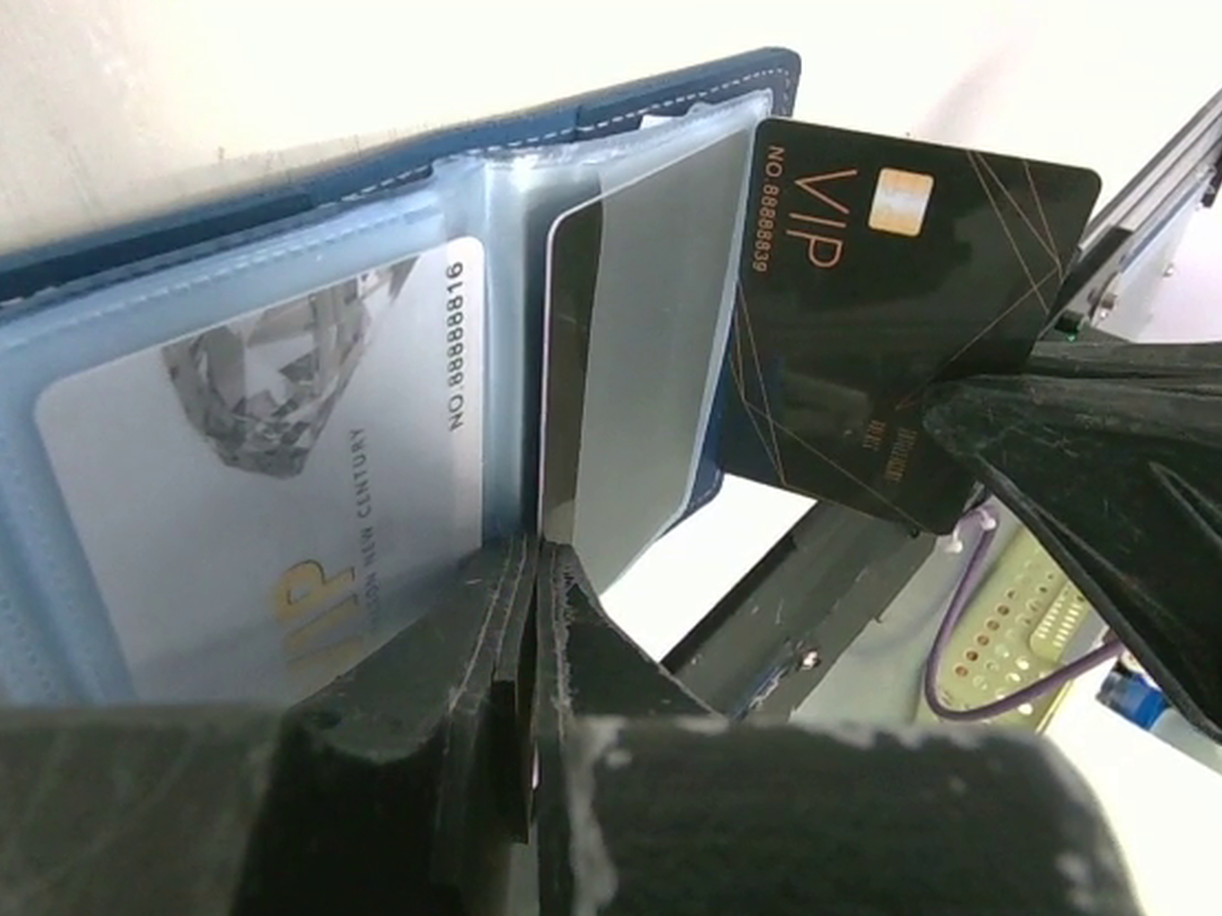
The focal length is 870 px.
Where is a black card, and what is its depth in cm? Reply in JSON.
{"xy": [903, 263], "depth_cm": 15.4}
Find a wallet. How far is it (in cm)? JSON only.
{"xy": [175, 459], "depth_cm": 9.0}
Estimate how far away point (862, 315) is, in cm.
16.3
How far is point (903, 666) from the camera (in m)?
0.560
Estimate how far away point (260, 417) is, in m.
0.096
